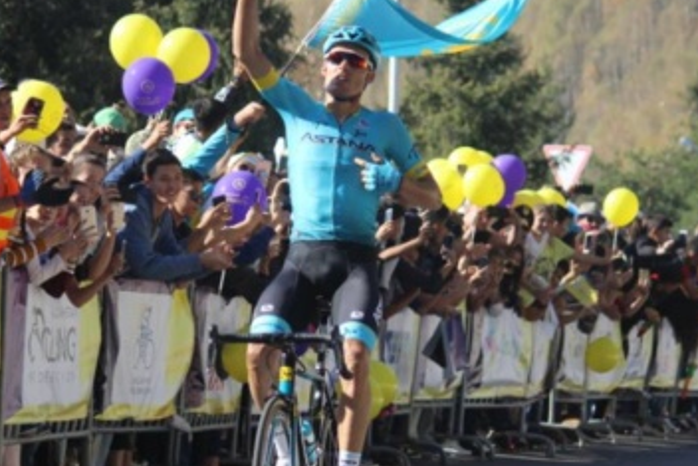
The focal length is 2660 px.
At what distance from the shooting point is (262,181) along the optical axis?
18.1 m

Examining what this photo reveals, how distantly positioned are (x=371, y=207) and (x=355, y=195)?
0.35 ft

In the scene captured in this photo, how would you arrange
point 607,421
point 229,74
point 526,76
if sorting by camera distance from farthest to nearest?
point 526,76 > point 229,74 > point 607,421

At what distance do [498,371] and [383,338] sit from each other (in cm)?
367

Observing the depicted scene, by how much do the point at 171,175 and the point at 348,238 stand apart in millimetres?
4766

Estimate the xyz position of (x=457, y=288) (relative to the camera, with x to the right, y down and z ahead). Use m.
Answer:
(0.83, 0.43, 20.42)

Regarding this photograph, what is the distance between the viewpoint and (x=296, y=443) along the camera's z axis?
1024 centimetres

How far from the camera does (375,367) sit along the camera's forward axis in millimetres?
12944

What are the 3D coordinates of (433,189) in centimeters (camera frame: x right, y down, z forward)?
(35, -18, 1106)

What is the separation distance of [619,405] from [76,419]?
15317mm

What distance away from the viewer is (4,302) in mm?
14007

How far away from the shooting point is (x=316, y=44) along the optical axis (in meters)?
26.3

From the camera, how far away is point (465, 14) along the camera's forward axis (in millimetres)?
28519

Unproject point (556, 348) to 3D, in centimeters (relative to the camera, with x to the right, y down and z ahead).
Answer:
(194, 108, 2496)

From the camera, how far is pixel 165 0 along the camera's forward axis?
65.9m

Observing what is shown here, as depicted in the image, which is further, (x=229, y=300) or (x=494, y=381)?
(x=494, y=381)

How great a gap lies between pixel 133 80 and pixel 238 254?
1.55 metres

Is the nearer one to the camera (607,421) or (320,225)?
(320,225)

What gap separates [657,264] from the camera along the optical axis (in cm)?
2810

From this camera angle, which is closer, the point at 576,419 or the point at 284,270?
the point at 284,270

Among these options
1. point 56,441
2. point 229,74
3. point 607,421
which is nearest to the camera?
point 56,441

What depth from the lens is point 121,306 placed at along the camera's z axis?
15.4 meters

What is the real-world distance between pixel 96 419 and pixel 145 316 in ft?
2.88
